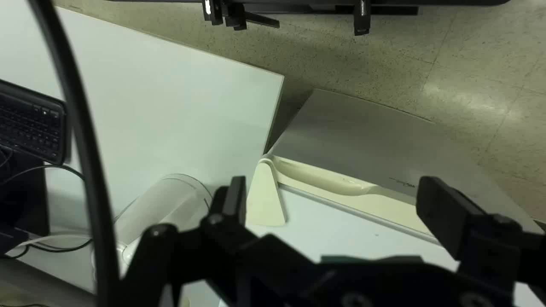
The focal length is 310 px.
small white fridge pixel: [320, 226]
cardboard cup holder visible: N
